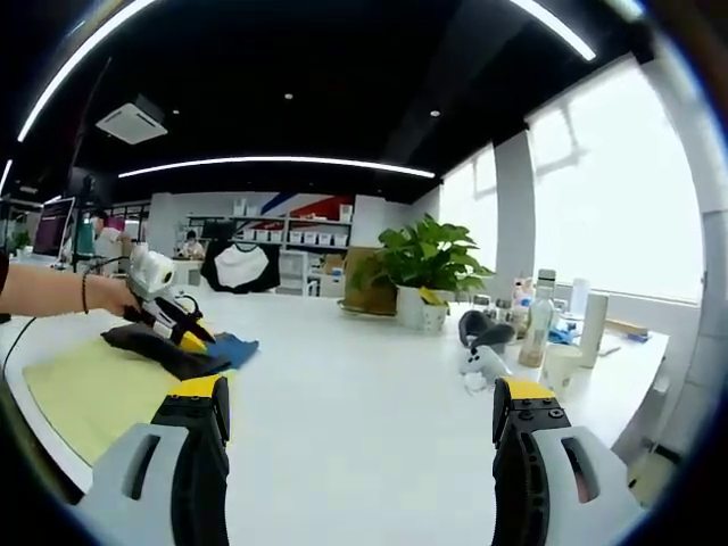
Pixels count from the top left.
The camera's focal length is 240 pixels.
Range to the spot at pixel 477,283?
71.0 cm or so.
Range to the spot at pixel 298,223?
519.4 cm or so.
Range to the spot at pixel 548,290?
40.4 cm or so.
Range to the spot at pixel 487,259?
274.1 cm or so.
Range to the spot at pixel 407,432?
23.1 cm or so.
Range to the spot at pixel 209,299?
83.4 cm or so.
